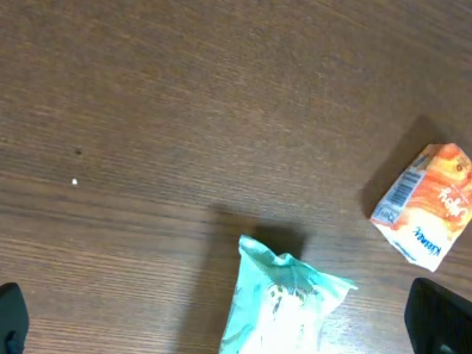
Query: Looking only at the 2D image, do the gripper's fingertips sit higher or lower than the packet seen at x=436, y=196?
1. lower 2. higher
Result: 1. lower
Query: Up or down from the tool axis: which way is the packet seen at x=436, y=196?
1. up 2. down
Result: 2. down
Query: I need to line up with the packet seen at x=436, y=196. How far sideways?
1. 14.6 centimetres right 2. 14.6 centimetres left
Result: 1. 14.6 centimetres right
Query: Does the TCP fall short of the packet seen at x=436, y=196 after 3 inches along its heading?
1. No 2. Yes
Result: 2. Yes
